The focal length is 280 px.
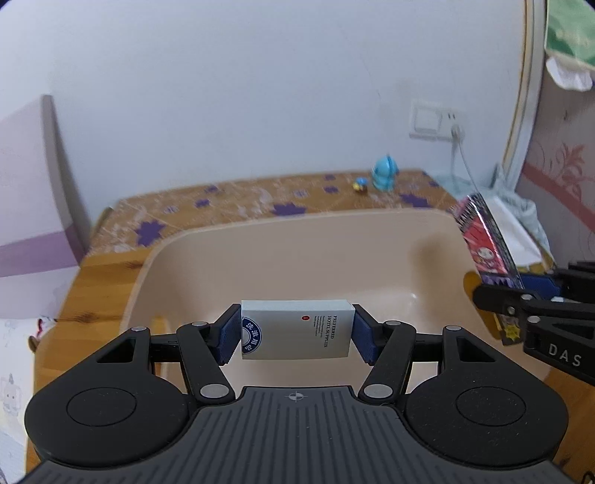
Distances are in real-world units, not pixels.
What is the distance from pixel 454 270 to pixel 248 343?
0.237 metres

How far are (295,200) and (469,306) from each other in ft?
1.159

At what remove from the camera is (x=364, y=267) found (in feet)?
0.958

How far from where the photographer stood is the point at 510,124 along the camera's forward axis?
58.7cm

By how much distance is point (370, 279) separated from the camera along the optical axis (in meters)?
0.305

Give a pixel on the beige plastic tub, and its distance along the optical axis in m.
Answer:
[231, 256], 0.256 m

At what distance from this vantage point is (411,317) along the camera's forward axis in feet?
0.975

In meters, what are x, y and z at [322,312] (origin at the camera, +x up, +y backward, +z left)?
(-0.030, -0.119, -0.012)

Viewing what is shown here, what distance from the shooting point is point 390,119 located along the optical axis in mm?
548

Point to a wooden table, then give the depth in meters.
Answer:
[93,298], 0.316 meters

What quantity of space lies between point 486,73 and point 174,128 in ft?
2.503

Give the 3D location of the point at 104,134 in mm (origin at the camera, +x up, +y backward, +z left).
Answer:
(225, -440, 395)

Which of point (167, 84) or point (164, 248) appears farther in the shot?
point (167, 84)

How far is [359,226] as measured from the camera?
0.857ft

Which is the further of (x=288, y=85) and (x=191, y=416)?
(x=288, y=85)

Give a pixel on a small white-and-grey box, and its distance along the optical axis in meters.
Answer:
(296,330), 0.120 meters

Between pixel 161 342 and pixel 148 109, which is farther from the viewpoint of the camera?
pixel 148 109

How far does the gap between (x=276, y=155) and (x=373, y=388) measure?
54.7 centimetres

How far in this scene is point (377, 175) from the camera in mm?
528

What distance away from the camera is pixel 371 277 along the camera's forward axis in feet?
0.993
